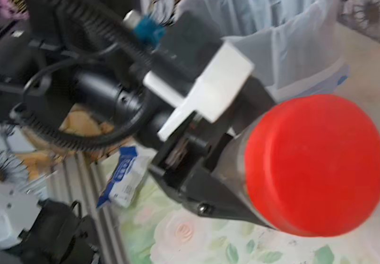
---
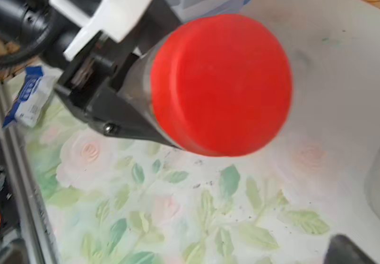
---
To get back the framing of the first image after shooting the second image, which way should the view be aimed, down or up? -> Up.
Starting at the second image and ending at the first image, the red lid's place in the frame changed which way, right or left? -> Right.
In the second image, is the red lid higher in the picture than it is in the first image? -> Yes.
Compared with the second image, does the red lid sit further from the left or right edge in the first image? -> Left.
